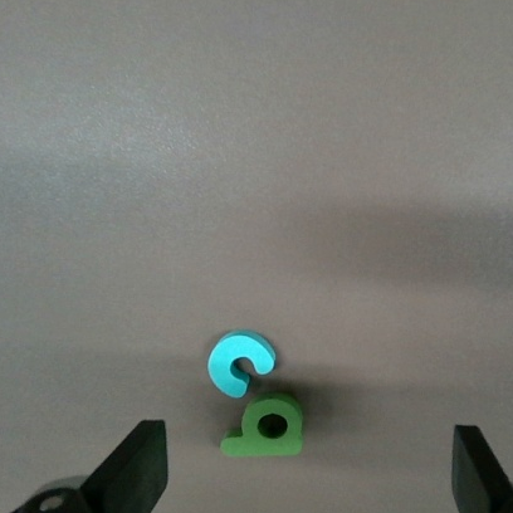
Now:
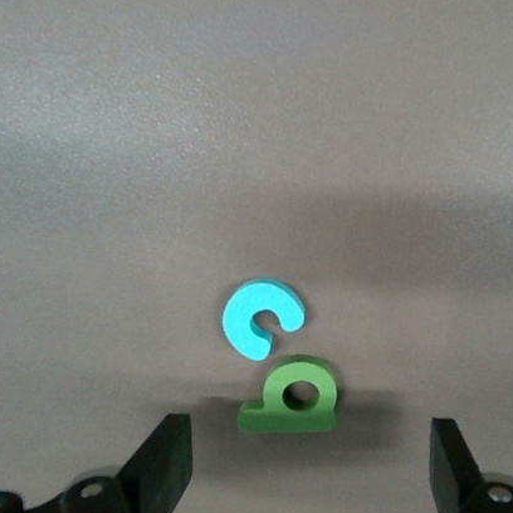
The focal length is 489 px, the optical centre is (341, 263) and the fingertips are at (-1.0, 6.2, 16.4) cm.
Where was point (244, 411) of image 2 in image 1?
[226, 439]
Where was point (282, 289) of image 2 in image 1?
[256, 341]
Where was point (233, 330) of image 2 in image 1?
[216, 372]
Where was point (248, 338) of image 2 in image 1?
[228, 380]
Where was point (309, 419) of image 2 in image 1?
[280, 444]
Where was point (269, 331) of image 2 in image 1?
[246, 372]
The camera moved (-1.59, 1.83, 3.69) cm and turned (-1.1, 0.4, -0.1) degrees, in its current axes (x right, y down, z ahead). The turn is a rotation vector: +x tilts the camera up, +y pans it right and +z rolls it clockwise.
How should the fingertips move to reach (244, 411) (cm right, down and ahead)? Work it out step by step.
In image 1: (226, 439)
Lens distortion: small
Corrected for the turn = (226, 439) rotated by (1.1, -0.4, 0.1) degrees = (223, 429)
Shift in x = 223 − 244 = -21 px
Pixels from centre = 223 − 341 = -118 px
Depth = (focal length × move right − pixels from centre × move ahead) ÷ shift = (489 × (-1.59) − (-118) × 3.69) ÷ (-21) = (-777.51 − (-435.42)) ÷ (-21) = -342.09 ÷ (-21) = 16.3 cm
Right of the camera = (x − centre x) × depth ÷ focal length = (244 − 341) × 16.3 ÷ 489 = -3.2 cm
Down from the camera = (y − centre y) × depth ÷ focal length = (411 − 263) × 16.3 ÷ 489 = 4.9 cm
From the fingertips = (right, down, depth) − fingertips = (-3.2, 4.9, 16.3) − (-1.0, 6.2, 16.4) = (-2.2, -1.3, -0.1) cm
Is that point where the fingertips would close? maybe
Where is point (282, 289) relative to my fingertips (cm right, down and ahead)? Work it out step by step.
In image 1: (256, 341)
Lens distortion: small
Corrected for the turn = (256, 341) rotated by (1.1, -0.4, 0.1) degrees = (253, 331)
Shift in y = 331 − 289 = 42 px
Pixels from centre = 331 − 263 = 68 px
Depth = (focal length × move down − pixels from centre × move ahead) ÷ shift = (489 × 1.83 − 68 × 3.69) ÷ 42 = (894.87 − 250.92) ÷ 42 = 643.95 ÷ 42 = 15.3 cm
Right of the camera = (x − centre x) × depth ÷ focal length = (282 − 341) × 15.3 ÷ 489 = -1.8 cm
Down from the camera = (y − centre y) × depth ÷ focal length = (289 − 263) × 15.3 ÷ 489 = 0.8 cm
From the fingertips = (right, down, depth) − fingertips = (-1.8, 0.8, 15.3) − (-1.0, 6.2, 16.4) = (-0.8, -5.4, -1.1) cm
Is that point where the fingertips would close? no
